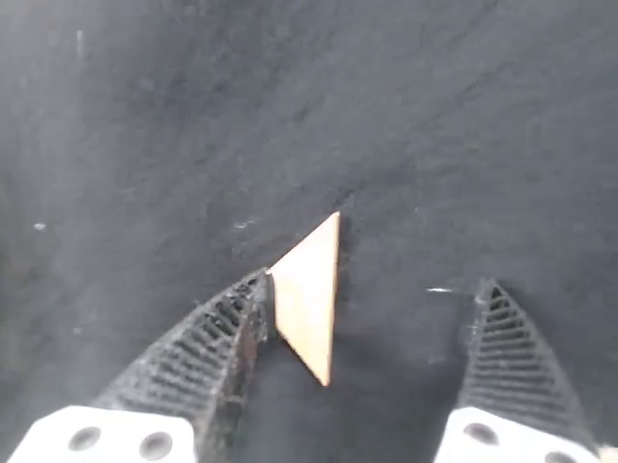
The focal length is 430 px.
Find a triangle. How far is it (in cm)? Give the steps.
Pixel: (305, 272)
Opposite edges: (274, 296), (335, 299)
Size in the image = sqrt((335 - 274)**2 + (299 - 296)**2) = 61 px
Actual size ~ 1.7 cm
Distance = focal length * actual size / size in the image = 430 * 1.7 / 61 = 12.0 cm
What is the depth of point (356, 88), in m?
0.12
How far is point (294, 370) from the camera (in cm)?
12.5
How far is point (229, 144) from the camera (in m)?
0.12
